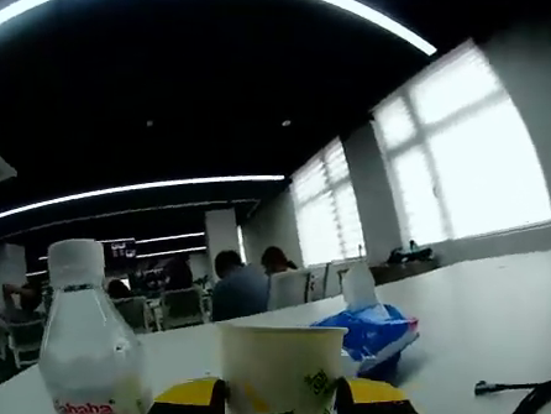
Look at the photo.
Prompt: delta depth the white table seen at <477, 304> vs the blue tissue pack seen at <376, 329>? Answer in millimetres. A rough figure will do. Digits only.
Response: 180

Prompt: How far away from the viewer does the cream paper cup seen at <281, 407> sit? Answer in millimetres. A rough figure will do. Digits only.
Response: 85

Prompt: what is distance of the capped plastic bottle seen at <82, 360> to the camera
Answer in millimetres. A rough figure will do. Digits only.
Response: 73

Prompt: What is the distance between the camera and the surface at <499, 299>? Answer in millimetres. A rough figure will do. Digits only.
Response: 400

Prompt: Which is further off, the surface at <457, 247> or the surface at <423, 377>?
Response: surface at <457, 247>

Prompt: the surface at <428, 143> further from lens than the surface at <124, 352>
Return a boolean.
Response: true

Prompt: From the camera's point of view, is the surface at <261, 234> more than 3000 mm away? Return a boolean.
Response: true

